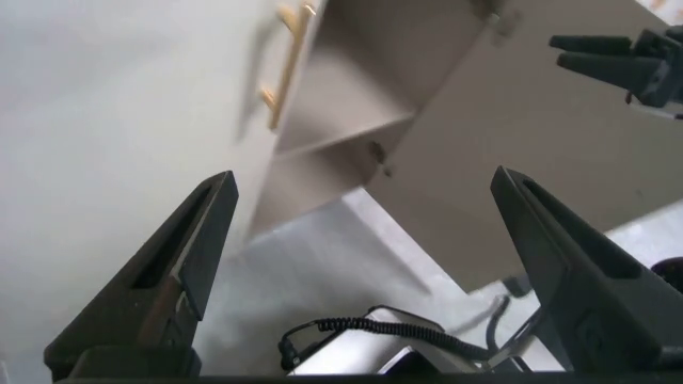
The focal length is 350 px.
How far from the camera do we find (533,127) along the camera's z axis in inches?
24.07

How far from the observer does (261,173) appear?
0.499 metres

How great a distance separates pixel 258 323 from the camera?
80.5cm

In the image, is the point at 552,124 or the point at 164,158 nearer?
the point at 164,158

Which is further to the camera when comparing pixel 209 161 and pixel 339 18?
pixel 339 18

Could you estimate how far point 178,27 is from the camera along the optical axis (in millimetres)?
228

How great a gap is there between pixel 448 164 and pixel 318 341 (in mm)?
456

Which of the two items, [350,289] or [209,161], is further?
[350,289]

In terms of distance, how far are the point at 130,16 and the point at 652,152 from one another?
0.679 metres

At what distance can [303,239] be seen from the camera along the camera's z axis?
954mm

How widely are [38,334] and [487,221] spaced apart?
0.842 meters

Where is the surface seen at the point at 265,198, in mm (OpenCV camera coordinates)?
(-180, 5, 823)

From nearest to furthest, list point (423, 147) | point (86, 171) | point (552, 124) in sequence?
point (86, 171) → point (552, 124) → point (423, 147)

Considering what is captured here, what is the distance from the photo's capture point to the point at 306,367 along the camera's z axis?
1.889ft

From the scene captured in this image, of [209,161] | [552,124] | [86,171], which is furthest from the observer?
[552,124]

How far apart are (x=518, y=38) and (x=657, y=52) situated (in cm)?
29.2

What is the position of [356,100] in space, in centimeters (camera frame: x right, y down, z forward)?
(3.3, -19.6, 70.5)

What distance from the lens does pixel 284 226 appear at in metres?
0.952

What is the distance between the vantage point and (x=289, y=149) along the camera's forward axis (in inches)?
22.64

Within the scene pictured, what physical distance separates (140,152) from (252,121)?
113mm

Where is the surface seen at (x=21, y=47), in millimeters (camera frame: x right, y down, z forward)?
(-173, -81, 185)

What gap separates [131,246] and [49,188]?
19.1cm

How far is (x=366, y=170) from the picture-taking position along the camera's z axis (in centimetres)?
95.0
